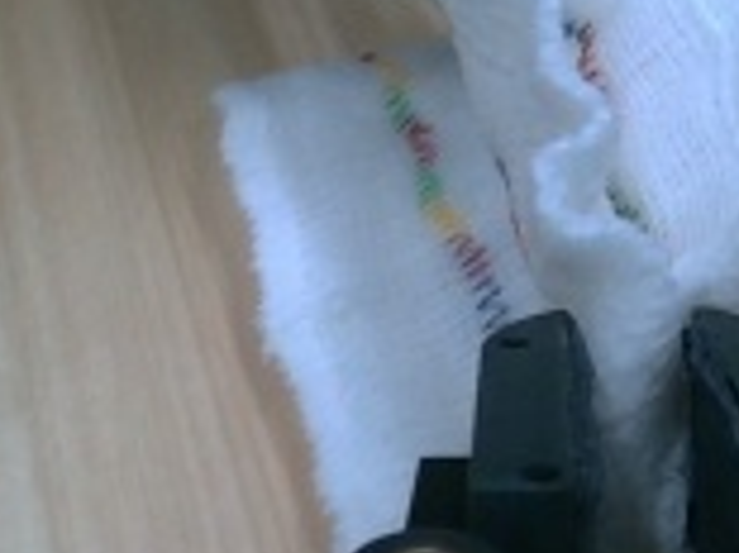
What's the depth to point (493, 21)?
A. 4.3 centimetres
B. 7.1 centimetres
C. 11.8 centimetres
C
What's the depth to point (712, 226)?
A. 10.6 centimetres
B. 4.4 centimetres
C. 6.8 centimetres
A
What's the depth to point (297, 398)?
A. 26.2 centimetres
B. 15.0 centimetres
B
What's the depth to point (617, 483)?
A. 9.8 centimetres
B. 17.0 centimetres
A
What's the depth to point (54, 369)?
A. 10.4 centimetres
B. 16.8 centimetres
B
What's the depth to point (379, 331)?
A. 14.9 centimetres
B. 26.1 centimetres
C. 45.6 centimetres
A
